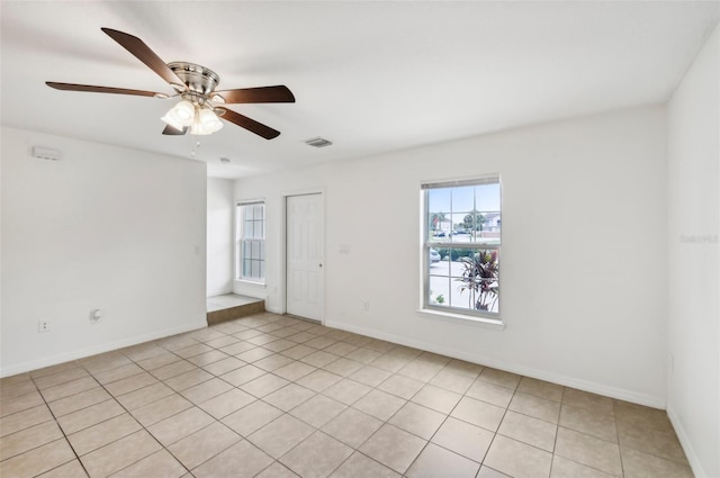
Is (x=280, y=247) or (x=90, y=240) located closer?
(x=90, y=240)

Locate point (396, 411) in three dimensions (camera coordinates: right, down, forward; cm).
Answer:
(29, 135, 243)

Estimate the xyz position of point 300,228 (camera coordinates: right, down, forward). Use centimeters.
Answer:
(-96, -16, 506)

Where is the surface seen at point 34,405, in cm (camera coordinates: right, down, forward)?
(-260, 133, 248)

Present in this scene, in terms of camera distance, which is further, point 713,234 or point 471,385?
point 471,385

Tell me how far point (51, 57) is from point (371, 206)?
3.08 m

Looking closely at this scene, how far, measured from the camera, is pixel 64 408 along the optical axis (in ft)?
8.00

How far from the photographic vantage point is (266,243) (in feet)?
18.1

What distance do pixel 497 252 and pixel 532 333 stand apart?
0.84 meters

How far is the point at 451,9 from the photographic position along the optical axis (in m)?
1.43

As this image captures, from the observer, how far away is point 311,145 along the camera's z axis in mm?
3650

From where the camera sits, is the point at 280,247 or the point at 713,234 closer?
the point at 713,234

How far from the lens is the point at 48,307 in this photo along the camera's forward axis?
324 cm

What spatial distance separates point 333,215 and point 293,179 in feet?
3.52

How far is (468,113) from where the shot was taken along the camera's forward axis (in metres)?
2.65

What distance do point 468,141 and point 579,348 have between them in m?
2.23

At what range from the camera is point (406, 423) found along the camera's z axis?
7.46 feet

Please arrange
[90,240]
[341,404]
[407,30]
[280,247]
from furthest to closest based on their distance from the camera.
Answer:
[280,247], [90,240], [341,404], [407,30]

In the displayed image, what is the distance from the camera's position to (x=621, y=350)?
2576 millimetres

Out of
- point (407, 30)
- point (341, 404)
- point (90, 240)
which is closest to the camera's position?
point (407, 30)

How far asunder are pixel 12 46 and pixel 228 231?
4.51 m

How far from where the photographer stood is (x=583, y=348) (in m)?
2.73

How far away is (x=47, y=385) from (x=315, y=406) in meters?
2.51
